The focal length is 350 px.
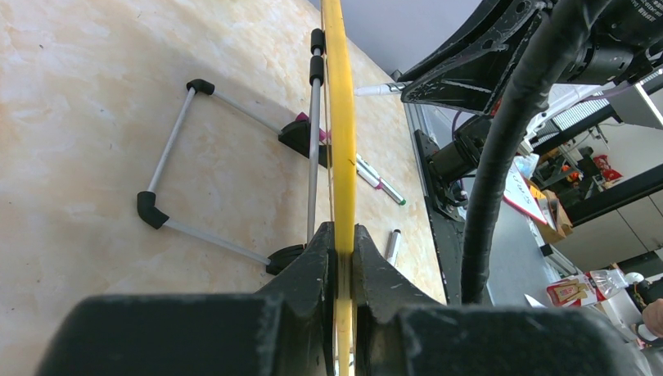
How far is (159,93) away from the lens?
292 millimetres

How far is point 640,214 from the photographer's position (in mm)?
1930

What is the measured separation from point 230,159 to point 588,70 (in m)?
0.32

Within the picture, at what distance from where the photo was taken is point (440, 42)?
0.78 metres

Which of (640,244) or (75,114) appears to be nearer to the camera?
(75,114)

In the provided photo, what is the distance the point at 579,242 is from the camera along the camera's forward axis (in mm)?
2113

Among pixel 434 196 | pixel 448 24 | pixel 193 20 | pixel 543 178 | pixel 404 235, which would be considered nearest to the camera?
pixel 193 20

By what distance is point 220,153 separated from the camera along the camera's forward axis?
30.4 cm

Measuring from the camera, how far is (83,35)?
26.9 centimetres

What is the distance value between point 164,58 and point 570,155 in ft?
9.03

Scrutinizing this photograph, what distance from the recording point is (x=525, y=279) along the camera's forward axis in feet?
2.27

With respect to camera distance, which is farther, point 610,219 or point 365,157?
point 610,219

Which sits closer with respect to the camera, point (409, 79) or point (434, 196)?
point (409, 79)

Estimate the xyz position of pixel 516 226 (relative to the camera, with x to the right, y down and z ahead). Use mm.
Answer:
(456, 95, 853)

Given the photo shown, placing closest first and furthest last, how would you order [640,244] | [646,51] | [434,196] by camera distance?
[646,51] < [434,196] < [640,244]

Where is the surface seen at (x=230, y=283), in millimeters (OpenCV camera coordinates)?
(-70, 66, 247)

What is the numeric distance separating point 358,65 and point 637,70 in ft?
1.43

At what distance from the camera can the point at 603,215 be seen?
1976 millimetres

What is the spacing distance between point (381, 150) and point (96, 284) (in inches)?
16.35

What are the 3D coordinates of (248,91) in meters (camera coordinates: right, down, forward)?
(-0.088, -0.103, 0.379)

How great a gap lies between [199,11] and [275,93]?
120 mm

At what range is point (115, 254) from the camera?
8.13 inches

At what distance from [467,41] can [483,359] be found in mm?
319
